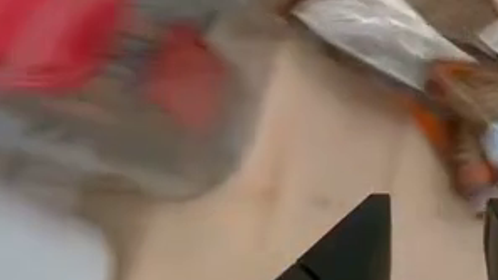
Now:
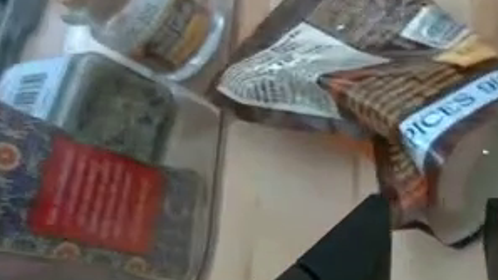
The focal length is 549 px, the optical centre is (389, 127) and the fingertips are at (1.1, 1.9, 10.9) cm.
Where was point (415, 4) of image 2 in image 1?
[490, 11]
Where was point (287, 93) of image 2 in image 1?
[380, 52]
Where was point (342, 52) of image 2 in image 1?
[427, 32]
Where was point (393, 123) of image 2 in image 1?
[484, 120]
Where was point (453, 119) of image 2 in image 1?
out of view
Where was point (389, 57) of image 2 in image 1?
[471, 56]
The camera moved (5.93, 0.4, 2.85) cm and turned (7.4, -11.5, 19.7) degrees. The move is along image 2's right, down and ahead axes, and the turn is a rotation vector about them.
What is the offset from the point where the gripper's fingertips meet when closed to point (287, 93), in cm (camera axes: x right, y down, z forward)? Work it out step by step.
Match in image 1: (380, 52)
Lens distortion: small
With the camera's turn undone = (380, 52) rotated by (-7.4, 11.5, -19.7) degrees = (476, 110)
Shift in x = 476 - 287 = 189 px
Pixels from centre = 476 - 389 = 87 px
Depth = (focal length * move right - pixels from centre * move ahead) / shift = (549 * 5.93 - 87 * 2.85) / 189 = (3255.57 - 247.95) / 189 = 3007.62 / 189 = 15.9 cm
Right of the camera = (x - centre x) * depth / focal length = (287 - 389) * 15.9 / 549 = -3.0 cm
Down from the camera = (y - centre y) * depth / focal length = (93 - 127) * 15.9 / 549 = -1.0 cm
From the fingertips = (right, down, depth) - fingertips = (-3.0, -1.0, 15.9) - (1.1, 1.9, 10.9) = (-4.1, -2.9, 5.0) cm
Would the fingertips close on that exact spot? no
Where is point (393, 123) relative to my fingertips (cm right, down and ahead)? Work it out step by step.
Match in image 1: (484, 120)
Lens distortion: small
With the camera's turn undone = (484, 120) rotated by (-7.4, 11.5, -19.7) degrees = (605, 138)
Shift in x = 605 - 393 = 212 px
Pixels from centre = 605 - 389 = 216 px
Depth = (focal length * move right - pixels from centre * move ahead) / shift = (549 * 5.93 - 216 * 2.85) / 212 = (3255.57 - 615.6) / 212 = 2639.97 / 212 = 12.5 cm
Right of the camera = (x - centre x) * depth / focal length = (393 - 389) * 12.5 / 549 = 0.1 cm
Down from the camera = (y - centre y) * depth / focal length = (123 - 127) * 12.5 / 549 = -0.1 cm
From the fingertips = (right, down, depth) - fingertips = (0.1, -0.1, 12.5) - (1.1, 1.9, 10.9) = (-1.0, -2.0, 1.6) cm
Would the fingertips close on that exact spot? no
